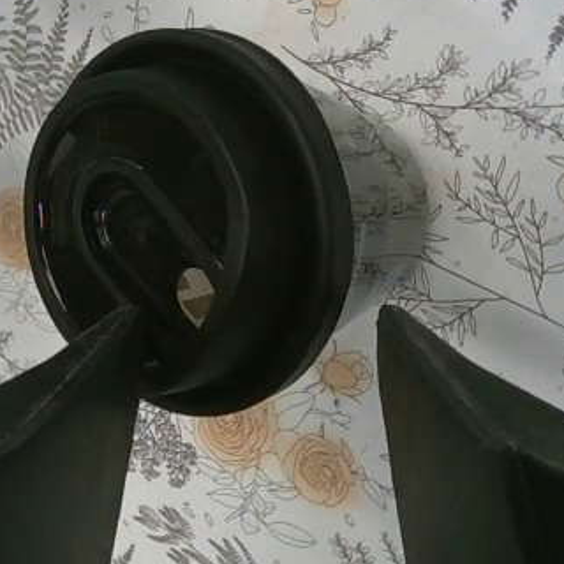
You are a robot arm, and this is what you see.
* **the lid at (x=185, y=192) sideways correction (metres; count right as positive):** -0.015
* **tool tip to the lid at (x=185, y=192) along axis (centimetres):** 1.6
